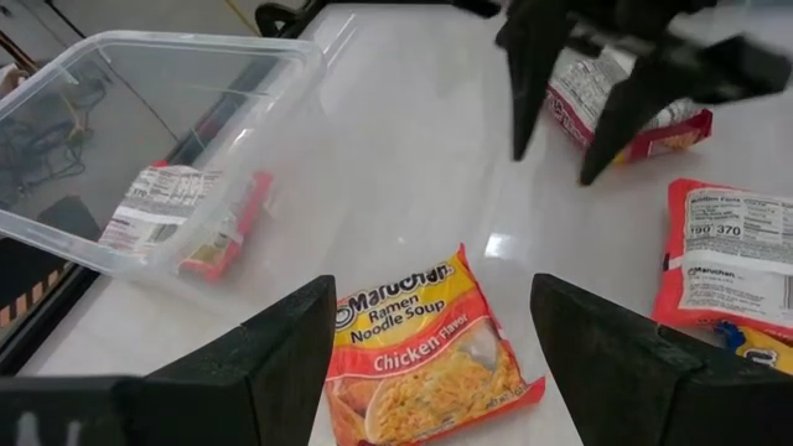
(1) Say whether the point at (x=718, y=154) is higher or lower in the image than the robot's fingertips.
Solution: higher
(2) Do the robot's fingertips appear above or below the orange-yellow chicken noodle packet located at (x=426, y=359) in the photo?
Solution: above
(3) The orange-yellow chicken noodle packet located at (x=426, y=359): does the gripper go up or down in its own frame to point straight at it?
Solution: down
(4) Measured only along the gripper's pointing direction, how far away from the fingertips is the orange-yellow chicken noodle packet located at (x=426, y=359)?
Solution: around 11.3 cm
